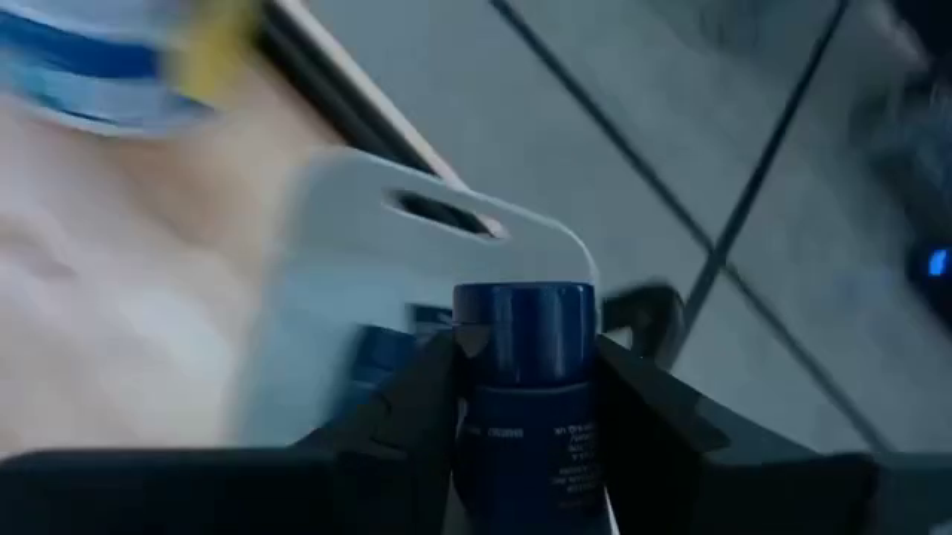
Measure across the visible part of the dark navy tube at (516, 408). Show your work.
Physical size ≈ 2.4 cm
Opposite edges: (467, 408), (597, 408)
Size in the image = 597 − 467 = 130 px
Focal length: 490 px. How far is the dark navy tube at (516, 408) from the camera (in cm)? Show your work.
Depth = focal length × physical size ÷ size in the image = 490 × 2.4 ÷ 130 = 9.0 cm
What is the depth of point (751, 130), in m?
2.37
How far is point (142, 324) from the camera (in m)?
0.21
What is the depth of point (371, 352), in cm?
23.5
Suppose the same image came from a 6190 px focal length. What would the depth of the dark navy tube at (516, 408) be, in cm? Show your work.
Depth = focal length × physical size ÷ size in the image = 6190 × 2.4 ÷ 130 = 114.3 cm
